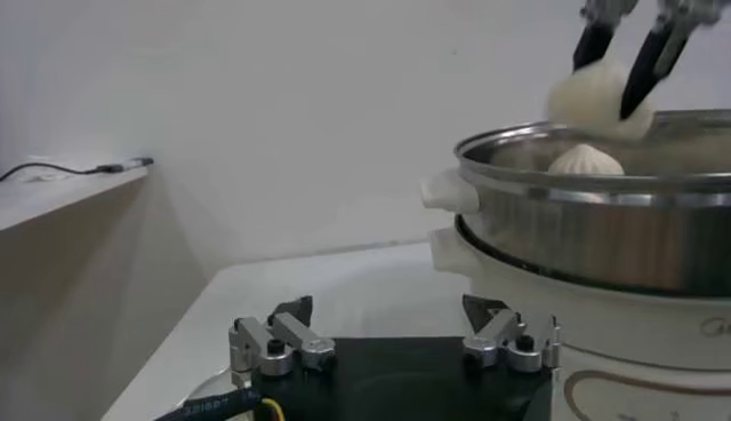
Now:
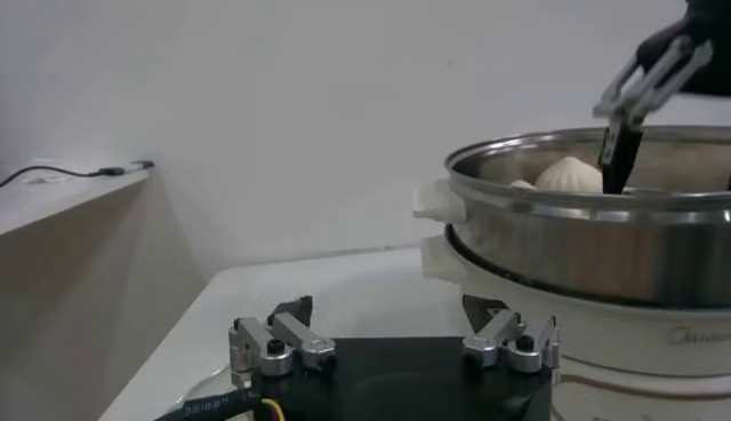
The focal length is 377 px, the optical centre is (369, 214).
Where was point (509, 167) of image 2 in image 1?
[520, 157]
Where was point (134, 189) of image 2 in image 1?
[133, 186]
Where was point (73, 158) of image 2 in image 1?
[71, 156]
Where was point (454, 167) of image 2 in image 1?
[464, 155]
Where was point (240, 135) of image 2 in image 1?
[240, 130]
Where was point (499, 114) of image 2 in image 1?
[505, 105]
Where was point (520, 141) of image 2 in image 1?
[531, 129]
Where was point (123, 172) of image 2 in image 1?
[122, 169]
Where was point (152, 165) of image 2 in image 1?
[151, 162]
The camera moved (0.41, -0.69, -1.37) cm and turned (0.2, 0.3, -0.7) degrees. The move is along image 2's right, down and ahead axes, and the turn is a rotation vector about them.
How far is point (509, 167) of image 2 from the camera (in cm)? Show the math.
Match in image 1: (520, 157)
Lens distortion: small
Without the rotation = (520, 157) rotated by (-0.2, -0.3, 0.7) degrees = (518, 160)
Shift in x = 518 - 509 = 9 px, too small to triangulate
Depth by eye ≈ 44.7 cm
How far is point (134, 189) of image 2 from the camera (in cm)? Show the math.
Match in image 1: (133, 186)
Lens distortion: small
Without the rotation = (133, 186) rotated by (-0.2, -0.3, 0.7) degrees = (131, 184)
Shift in y = 184 - 189 = -5 px, too small to triangulate
Depth by eye ≈ 69.8 cm
